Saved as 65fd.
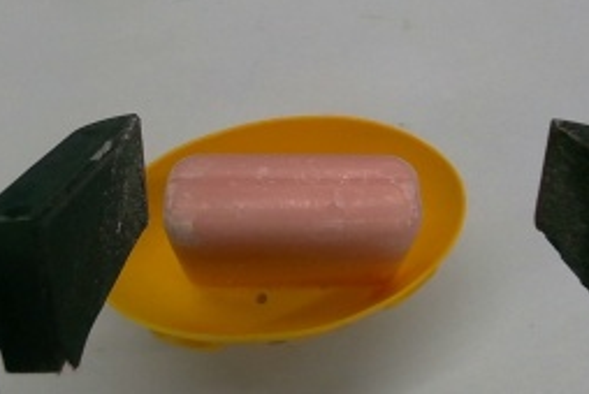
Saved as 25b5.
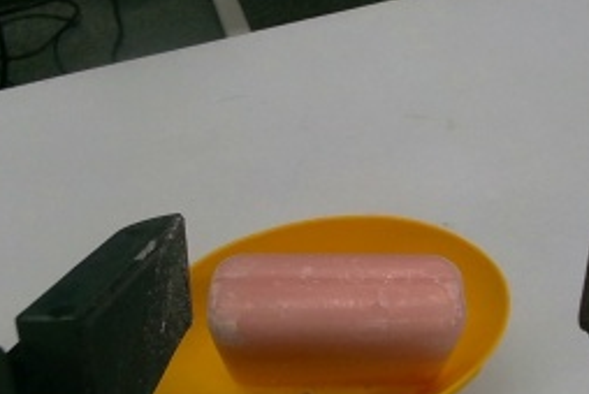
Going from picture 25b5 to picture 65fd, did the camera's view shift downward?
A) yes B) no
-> A
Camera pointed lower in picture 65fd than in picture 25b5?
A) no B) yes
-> B
